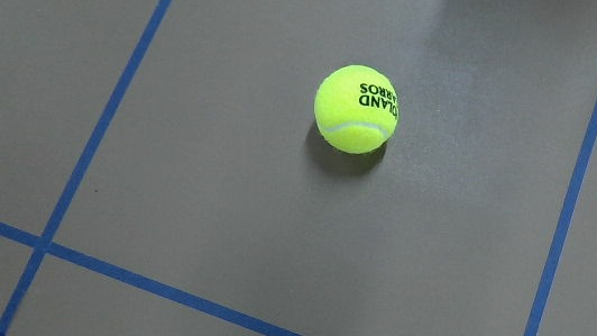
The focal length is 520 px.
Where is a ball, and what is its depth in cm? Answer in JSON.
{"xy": [355, 100], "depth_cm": 38.9}
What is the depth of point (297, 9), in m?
0.47
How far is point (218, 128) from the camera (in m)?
0.45
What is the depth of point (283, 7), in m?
0.47
